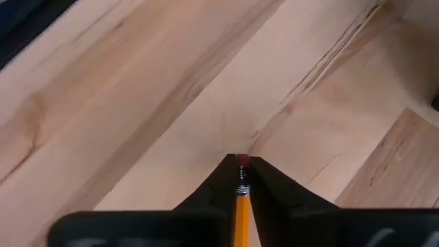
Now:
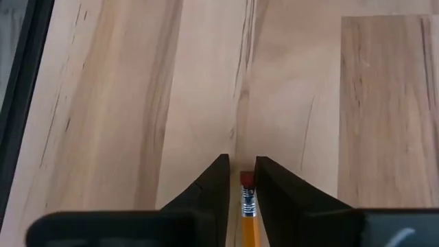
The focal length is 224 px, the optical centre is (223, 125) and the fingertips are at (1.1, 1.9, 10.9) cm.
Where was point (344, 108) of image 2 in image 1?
[356, 181]
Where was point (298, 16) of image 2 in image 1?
[371, 83]
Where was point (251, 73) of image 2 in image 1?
[304, 98]
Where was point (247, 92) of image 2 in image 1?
[290, 111]
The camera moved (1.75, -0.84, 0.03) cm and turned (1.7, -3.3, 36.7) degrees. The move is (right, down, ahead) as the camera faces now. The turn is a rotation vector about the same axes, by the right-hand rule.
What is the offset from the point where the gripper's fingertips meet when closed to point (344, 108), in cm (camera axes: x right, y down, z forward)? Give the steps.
In image 1: (356, 181)
Lens distortion: small
Without the rotation = (356, 181) rotated by (-1.7, 3.3, -36.7) degrees = (383, 91)
Parallax in x = 383 - 344 = 39 px
Pixels from centre = 383 - 223 = 160 px
Depth = (focal length * move right - pixels from centre * move ahead) / parallax = (224 * 1.75 - 160 * 0.03) / 39 = (392 - 4.8) / 39 = 387.2 / 39 = 9.9 cm
Right of the camera = (x - centre x) * depth / focal length = (344 - 223) * 9.9 / 224 = 5.3 cm
Down from the camera = (y - centre y) * depth / focal length = (108 - 125) * 9.9 / 224 = -0.8 cm
Offset = (right, down, depth) - fingertips = (5.3, -0.8, 9.9) - (1.1, 1.9, 10.9) = (4.2, -2.7, -1.0) cm
Between the fingers? no
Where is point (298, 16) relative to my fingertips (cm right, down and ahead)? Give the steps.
In image 1: (371, 83)
Lens distortion: small
Without the rotation = (371, 83) rotated by (-1.7, 3.3, -36.7) degrees = (333, 2)
Parallax in x = 333 - 298 = 35 px
Pixels from centre = 333 - 223 = 110 px
Depth = (focal length * move right - pixels from centre * move ahead) / parallax = (224 * 1.75 - 110 * 0.03) / 35 = (392 - 3.3) / 35 = 388.7 / 35 = 11.1 cm
Right of the camera = (x - centre x) * depth / focal length = (298 - 223) * 11.1 / 224 = 3.7 cm
Down from the camera = (y - centre y) * depth / focal length = (16 - 125) * 11.1 / 224 = -5.4 cm
Offset = (right, down, depth) - fingertips = (3.7, -5.4, 11.1) - (1.1, 1.9, 10.9) = (2.6, -7.3, 0.2) cm
Between the fingers? no
